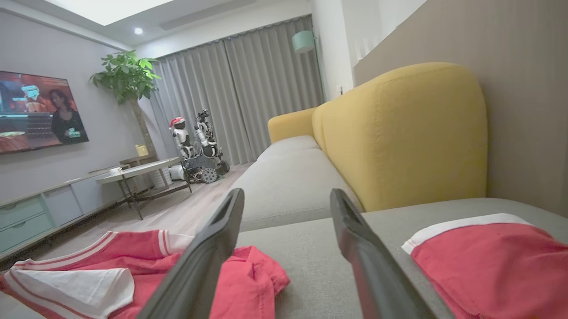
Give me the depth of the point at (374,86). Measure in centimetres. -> 57.8
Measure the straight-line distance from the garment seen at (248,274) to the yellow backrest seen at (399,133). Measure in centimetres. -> 48.5
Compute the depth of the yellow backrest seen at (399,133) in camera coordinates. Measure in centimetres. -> 54.3
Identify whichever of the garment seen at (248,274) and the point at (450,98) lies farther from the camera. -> point at (450,98)
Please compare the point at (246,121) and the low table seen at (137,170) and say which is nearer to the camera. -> low table seen at (137,170)
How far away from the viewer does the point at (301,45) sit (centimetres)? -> 294.9
